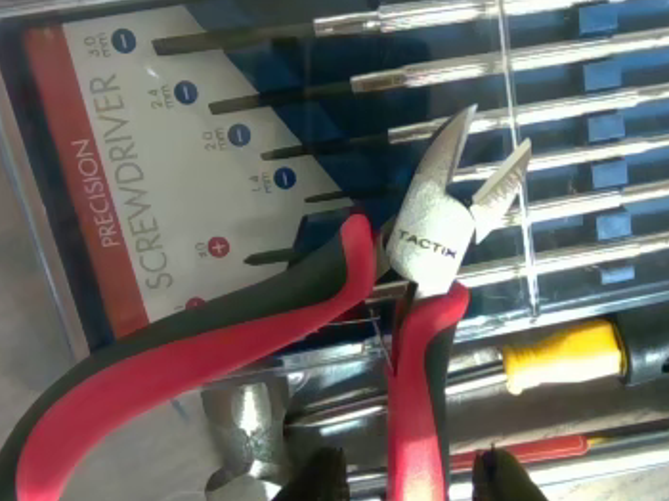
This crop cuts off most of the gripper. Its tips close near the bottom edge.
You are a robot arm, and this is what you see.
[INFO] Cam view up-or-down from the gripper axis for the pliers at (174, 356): up
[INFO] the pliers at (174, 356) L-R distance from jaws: left: 3.7 centimeters
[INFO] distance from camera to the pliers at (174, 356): 9.9 centimeters
